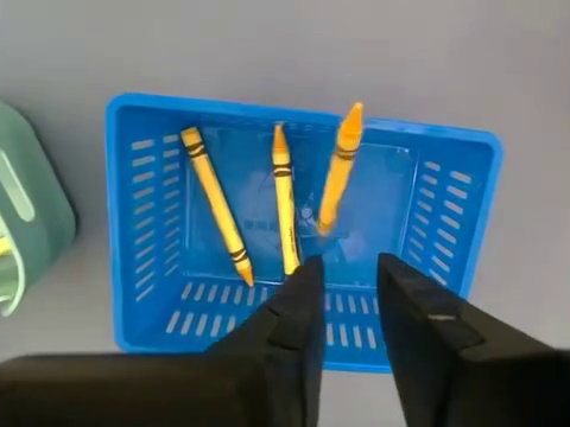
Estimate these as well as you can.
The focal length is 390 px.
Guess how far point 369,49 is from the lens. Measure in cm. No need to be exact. 19 centimeters
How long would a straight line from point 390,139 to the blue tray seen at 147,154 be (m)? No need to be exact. 0.11 meters
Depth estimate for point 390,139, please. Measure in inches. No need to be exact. 7 inches
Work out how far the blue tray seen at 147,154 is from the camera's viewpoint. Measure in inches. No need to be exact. 7 inches
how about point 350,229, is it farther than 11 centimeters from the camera Yes
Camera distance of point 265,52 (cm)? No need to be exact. 19 centimeters
